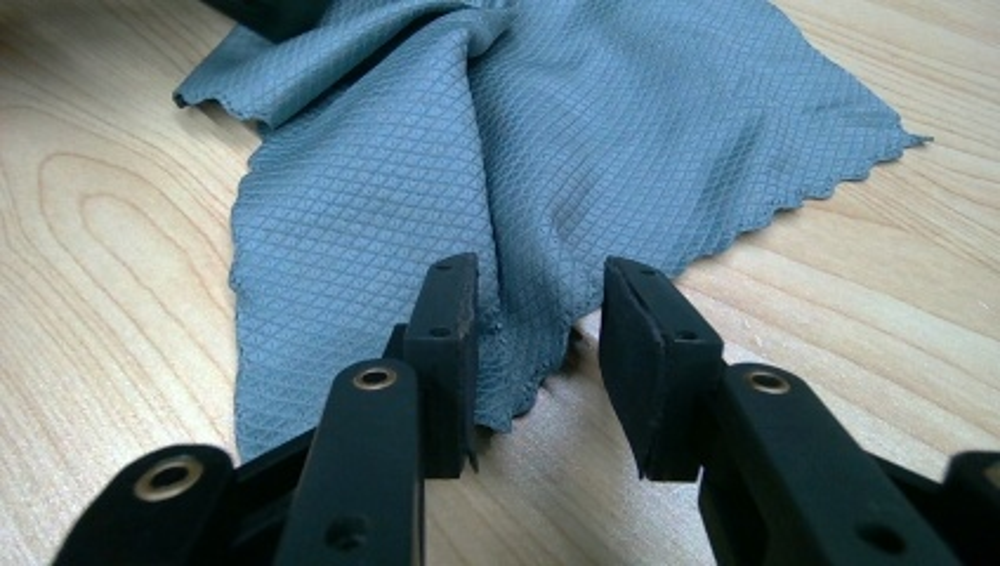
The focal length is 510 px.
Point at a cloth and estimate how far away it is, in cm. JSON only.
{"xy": [538, 135], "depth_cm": 12.5}
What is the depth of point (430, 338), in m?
0.070
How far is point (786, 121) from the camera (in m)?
0.142
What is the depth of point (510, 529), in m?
0.094
